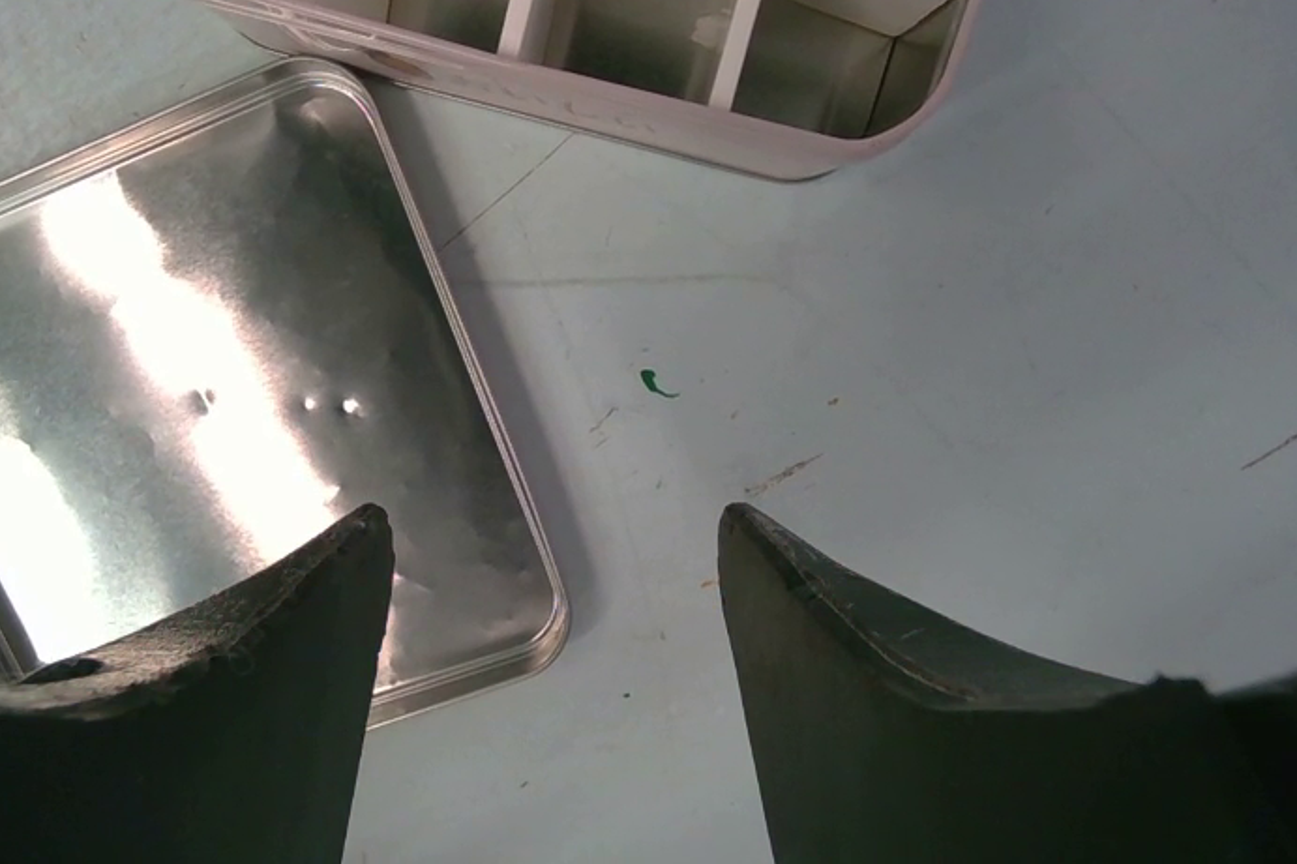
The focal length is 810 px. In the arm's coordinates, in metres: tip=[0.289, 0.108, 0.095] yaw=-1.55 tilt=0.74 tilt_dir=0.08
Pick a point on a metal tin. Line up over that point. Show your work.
Metal tin: at (141, 360)
Where the gripper would land: (570, 437)
Gap right in the picture ~ -0.128 m
Gap up in the picture ~ 0.024 m
Picture right, in the arm's axes = (cos(yaw), sin(yaw)) = (cos(-1.55), sin(-1.55)) = (0.021, -1.000)
Picture up, in the arm's axes = (-sin(yaw), cos(yaw)) = (1.000, 0.021)
Move = gap right * picture right + gap up * picture up = -0.128 * (0.021, -1.000) + 0.024 * (1.000, 0.021) = (0.021, 0.129) m
Goal = tip + move = (0.289, 0.108) + (0.021, 0.129) = (0.310, 0.237) m
Distance to move = sqrt(0.021**2 + 0.129**2) = 0.131 m
Lined up before the move (within 0.02 m)? 0.131 >= 0.02, so no
